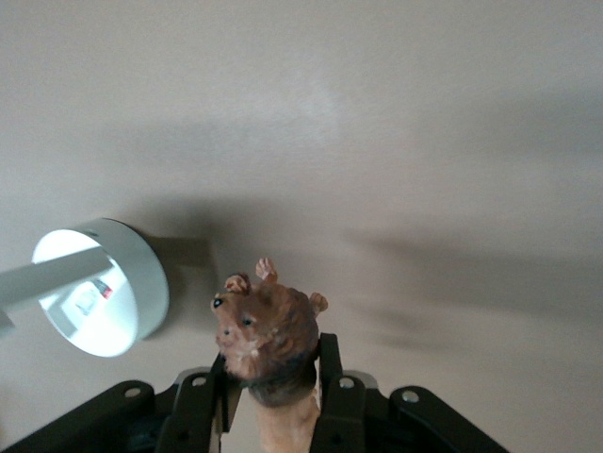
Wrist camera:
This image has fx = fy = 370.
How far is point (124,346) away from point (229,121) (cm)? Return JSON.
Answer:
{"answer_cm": 20.3}
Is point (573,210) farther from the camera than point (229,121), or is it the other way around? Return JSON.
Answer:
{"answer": "point (229,121)"}
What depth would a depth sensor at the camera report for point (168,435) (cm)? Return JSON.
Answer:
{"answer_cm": 8.7}
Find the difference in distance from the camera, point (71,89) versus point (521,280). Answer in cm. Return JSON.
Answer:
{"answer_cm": 7.3}
